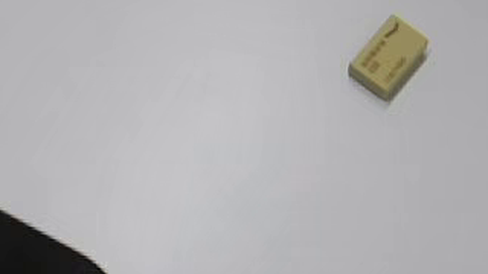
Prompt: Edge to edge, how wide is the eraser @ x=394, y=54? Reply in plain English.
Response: A grasp on the eraser @ x=394, y=54 requires a jaw opening of about 0.034m.

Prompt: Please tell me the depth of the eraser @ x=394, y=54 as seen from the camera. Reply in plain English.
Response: The eraser @ x=394, y=54 lies at roughly 0.330m from the camera.

